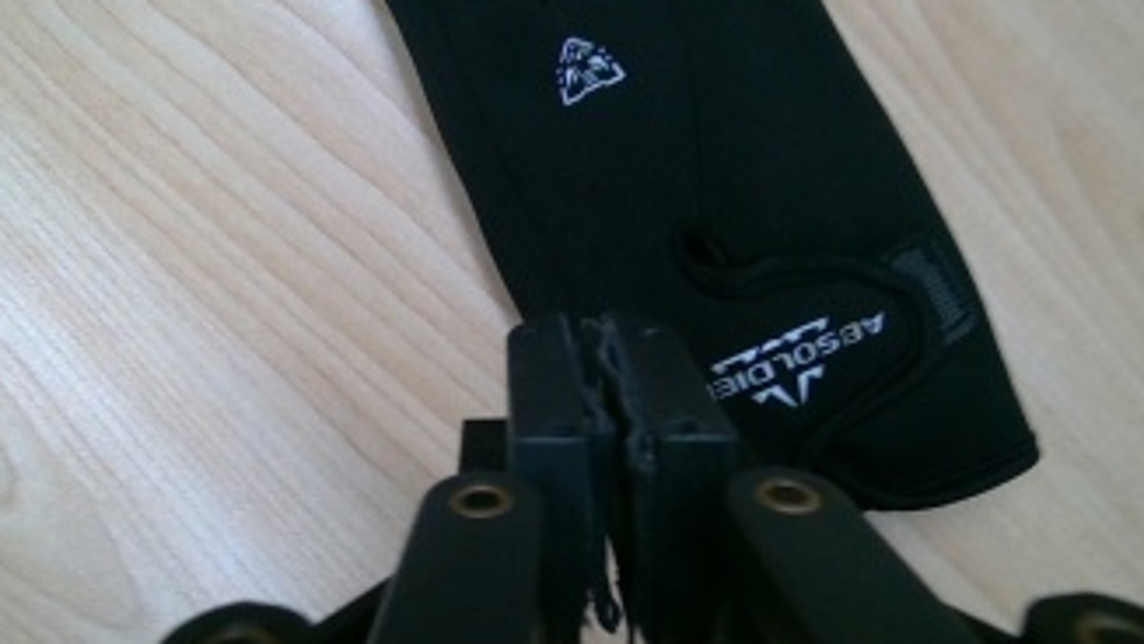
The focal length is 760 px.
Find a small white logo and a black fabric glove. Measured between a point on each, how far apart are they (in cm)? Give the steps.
Small white logo: pixel (589, 68), depth ≈ 17.1 cm
Black fabric glove: pixel (694, 187), depth ≈ 17.3 cm
Difference across the image ≈ 3.6 cm
Depth difference = 17.3 − 17.1 = 0.2 cm
Total distance = √(difference across the image² + depth difference²) = √(3.6² + 0.2²) = 3.6 cm
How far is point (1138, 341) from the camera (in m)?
0.197
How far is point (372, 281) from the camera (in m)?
0.170
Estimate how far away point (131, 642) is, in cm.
15.6
